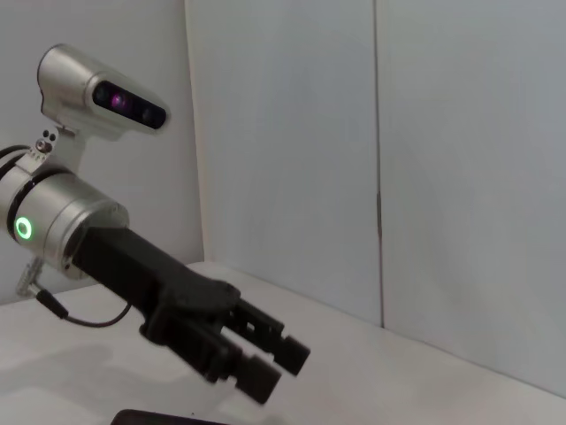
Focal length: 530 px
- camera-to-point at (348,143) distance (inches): 25
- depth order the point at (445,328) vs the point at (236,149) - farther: point at (236,149)
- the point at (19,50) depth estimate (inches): 26
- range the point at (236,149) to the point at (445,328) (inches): 15
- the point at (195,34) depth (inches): 31
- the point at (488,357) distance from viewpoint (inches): 21
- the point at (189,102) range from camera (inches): 32
